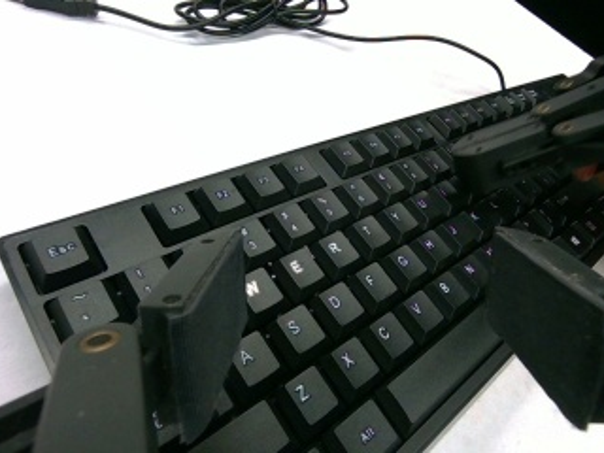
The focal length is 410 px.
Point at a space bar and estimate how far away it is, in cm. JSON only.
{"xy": [416, 391], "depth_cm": 14.1}
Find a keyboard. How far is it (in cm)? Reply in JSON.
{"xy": [370, 352], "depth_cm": 14.7}
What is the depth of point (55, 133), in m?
0.178
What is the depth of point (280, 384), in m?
0.129
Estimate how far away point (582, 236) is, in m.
0.228
